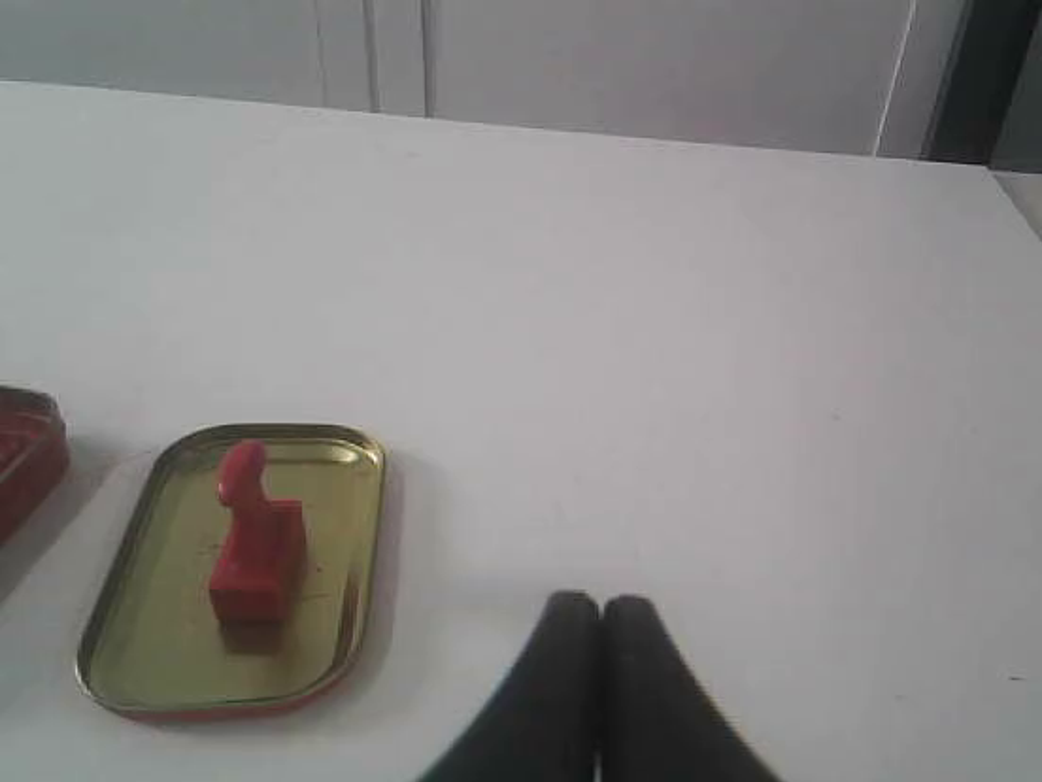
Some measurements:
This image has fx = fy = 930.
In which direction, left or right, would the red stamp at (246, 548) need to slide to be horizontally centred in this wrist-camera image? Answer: Right.
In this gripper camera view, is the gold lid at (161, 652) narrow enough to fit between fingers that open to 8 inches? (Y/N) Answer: Y.
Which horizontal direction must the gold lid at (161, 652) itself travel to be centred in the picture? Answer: Right.
